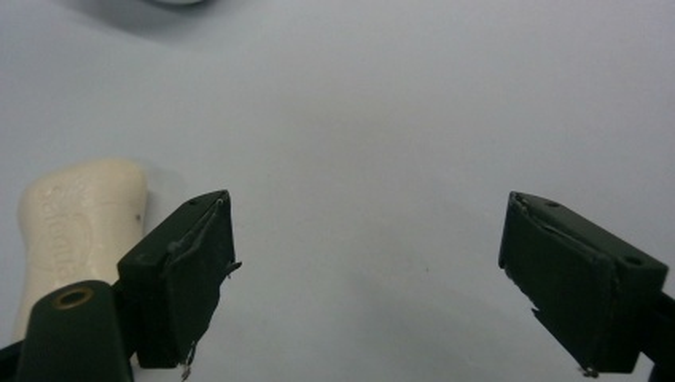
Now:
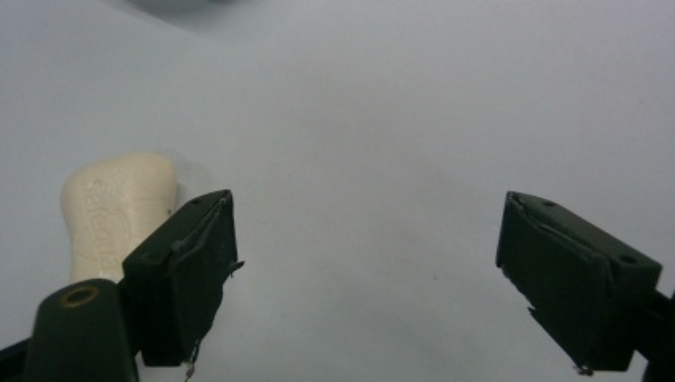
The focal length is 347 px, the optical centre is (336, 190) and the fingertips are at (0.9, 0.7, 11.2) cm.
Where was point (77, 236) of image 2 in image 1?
[32, 246]
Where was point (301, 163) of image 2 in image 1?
[281, 165]
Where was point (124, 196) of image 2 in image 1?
[86, 200]
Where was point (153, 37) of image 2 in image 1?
[124, 51]
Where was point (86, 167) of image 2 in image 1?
[48, 175]
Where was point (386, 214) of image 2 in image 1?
[376, 213]
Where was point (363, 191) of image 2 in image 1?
[350, 191]
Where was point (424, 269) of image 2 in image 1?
[420, 269]
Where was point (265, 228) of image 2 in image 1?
[245, 230]
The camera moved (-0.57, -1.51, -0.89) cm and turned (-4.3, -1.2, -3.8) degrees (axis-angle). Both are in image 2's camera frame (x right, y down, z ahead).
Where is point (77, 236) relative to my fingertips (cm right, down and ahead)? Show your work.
Match in image 1: (32, 246)
Lens distortion: small
Without the rotation = (32, 246) rotated by (4.3, 1.2, 3.8) degrees = (45, 199)
Parallax in y = 199 - 236 = -37 px
Pixels from centre = 199 - 190 = 9 px
Depth = (focal length * move down - pixels from centre * move ahead) / parallax = (347 * (-1.51) - 9 * (-0.89)) / (-37) = (-523.97 - (-8.01)) / (-37) = -515.96 / (-37) = 13.9 cm
Right of the camera = (x - centre x) * depth / focal length = (77 - 336) * 13.9 / 347 = -10.4 cm
Down from the camera = (y - centre y) * depth / focal length = (236 - 190) * 13.9 / 347 = 1.8 cm
Offset = (right, down, depth) - fingertips = (-10.4, 1.8, 13.9) - (0.9, 0.7, 11.2) = (-11.3, 1.1, 2.7) cm
Between the fingers? no
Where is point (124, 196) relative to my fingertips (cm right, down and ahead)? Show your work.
Match in image 1: (86, 200)
Lens distortion: small
Without the rotation = (86, 200) rotated by (4.3, 1.2, 3.8) degrees = (97, 158)
Parallax in y = 158 - 196 = -38 px
Pixels from centre = 158 - 190 = -32 px
Depth = (focal length * move down - pixels from centre * move ahead) / parallax = (347 * (-1.51) - (-32) * (-0.89)) / (-38) = (-523.97 - 28.48) / (-38) = -552.45 / (-38) = 14.5 cm
Right of the camera = (x - centre x) * depth / focal length = (124 - 336) * 14.5 / 347 = -8.9 cm
Down from the camera = (y - centre y) * depth / focal length = (196 - 190) * 14.5 / 347 = 0.3 cm
Offset = (right, down, depth) - fingertips = (-8.9, 0.3, 14.5) - (0.9, 0.7, 11.2) = (-9.8, -0.4, 3.3) cm
Between the fingers? no
